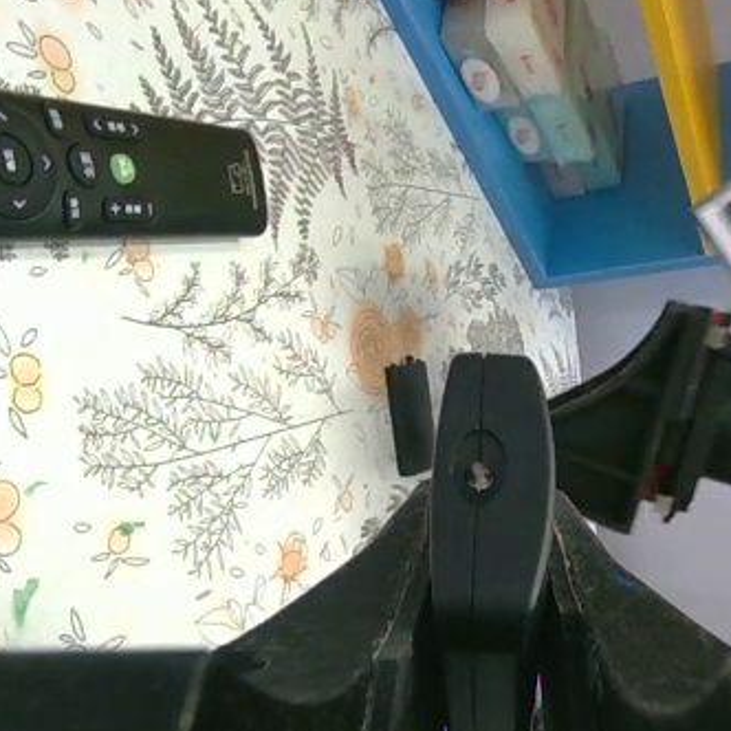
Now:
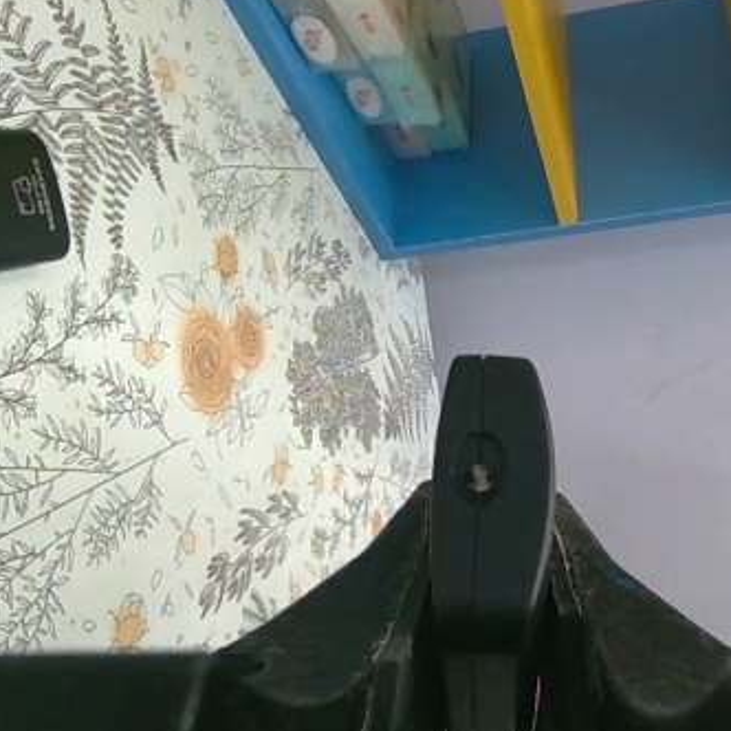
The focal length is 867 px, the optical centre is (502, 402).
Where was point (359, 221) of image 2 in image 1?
[515, 249]
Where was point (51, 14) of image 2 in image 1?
[265, 44]
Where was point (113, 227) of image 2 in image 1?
[301, 221]
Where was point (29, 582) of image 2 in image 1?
[216, 498]
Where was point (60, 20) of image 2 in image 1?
[272, 50]
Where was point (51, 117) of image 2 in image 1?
[260, 125]
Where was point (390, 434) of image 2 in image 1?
hidden
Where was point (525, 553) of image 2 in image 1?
on the gripper
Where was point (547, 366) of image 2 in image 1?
hidden
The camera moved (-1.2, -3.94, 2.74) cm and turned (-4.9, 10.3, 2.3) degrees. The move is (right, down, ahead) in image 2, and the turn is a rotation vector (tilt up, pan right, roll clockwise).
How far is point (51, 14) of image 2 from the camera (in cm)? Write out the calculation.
In image 1: (265, 44)
Lens distortion: small
With the camera's turn undone = (265, 44) rotated by (4.9, -10.3, -2.3) degrees = (54, -62)
Disparity in y = -62 - 14 = -76 px
Pixels from centre = -62 - 402 = -464 px
Depth = (focal length * move down - pixels from centre * move ahead) / disparity = (867 * (-3.94) - (-464) * 2.74) / (-76) = (-3415.98 - (-1271.36)) / (-76) = -2144.62 / (-76) = 28.2 cm
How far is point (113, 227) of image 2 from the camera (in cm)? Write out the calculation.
In image 1: (301, 221)
Lens distortion: small
With the camera's turn undone = (301, 221) rotated by (4.9, -10.3, -2.3) degrees = (111, 140)
Disparity in y = 140 - 227 = -87 px
Pixels from centre = 140 - 402 = -262 px
Depth = (focal length * move down - pixels from centre * move ahead) / disparity = (867 * (-3.94) - (-262) * 2.74) / (-87) = (-3415.98 - (-717.88)) / (-87) = -2698.1 / (-87) = 31.0 cm
